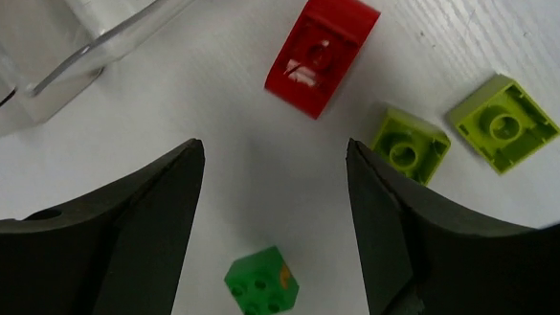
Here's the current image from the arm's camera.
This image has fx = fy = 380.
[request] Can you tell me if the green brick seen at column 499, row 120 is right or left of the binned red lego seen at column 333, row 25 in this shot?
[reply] right
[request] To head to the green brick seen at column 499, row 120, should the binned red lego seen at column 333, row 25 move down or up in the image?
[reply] down
